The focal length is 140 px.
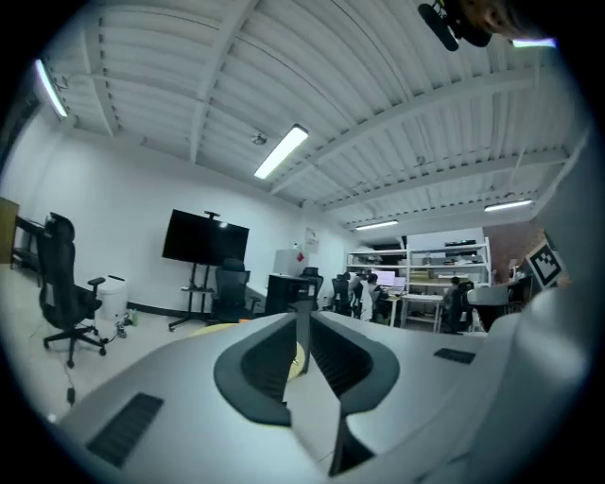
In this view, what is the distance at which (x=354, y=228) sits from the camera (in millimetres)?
7251

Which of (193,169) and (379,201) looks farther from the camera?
(379,201)

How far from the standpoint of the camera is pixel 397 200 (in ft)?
15.528

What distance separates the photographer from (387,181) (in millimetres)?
3820

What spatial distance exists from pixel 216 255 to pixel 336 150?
11.507 ft

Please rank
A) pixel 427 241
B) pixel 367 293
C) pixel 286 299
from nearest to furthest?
pixel 286 299
pixel 367 293
pixel 427 241

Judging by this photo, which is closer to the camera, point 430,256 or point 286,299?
point 286,299

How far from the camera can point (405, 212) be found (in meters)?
5.403

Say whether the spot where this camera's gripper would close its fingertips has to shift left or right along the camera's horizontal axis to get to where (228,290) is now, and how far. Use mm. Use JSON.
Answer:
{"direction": "left", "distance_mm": 1644}

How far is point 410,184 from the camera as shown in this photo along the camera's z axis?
343.0cm

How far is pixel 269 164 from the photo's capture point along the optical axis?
2665 mm

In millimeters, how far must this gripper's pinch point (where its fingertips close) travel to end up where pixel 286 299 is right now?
1747

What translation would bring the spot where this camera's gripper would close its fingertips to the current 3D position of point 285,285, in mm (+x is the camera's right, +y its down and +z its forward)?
(-263, 469, 1609)

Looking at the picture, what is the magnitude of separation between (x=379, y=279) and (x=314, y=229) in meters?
3.430

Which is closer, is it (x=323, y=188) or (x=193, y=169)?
(x=193, y=169)

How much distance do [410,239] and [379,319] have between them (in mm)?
4689

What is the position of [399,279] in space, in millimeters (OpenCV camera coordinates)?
(3661, 1397, 4976)

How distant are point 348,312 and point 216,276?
15.917 ft

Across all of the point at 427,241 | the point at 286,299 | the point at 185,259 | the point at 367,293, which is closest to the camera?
the point at 286,299

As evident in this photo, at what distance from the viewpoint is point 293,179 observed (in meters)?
3.897

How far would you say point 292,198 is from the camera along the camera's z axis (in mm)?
5637

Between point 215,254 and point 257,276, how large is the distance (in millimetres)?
1670

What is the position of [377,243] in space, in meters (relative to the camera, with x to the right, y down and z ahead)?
(4.217, -0.035, 7.955)

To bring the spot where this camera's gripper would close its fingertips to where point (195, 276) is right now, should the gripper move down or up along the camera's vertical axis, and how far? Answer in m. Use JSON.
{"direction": "down", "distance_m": 0.733}

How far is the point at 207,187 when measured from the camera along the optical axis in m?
3.538

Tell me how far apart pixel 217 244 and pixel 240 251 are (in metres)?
0.573

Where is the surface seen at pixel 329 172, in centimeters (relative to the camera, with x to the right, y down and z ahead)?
(66.7, -208.7, 387.2)
